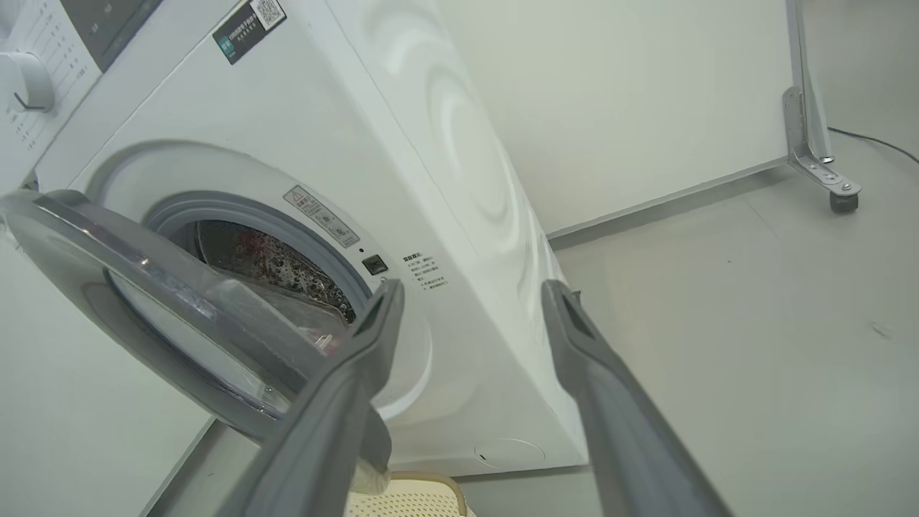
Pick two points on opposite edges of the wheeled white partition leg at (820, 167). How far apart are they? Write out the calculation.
True size ~ 25.3 cm
Opposite edges: (783, 106), (847, 212)
Size in pixels = sqrt((847 - 783)**2 + (212 - 106)**2) = 124 px
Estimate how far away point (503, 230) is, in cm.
51.3
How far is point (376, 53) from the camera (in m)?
0.308
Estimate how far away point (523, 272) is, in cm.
53.0
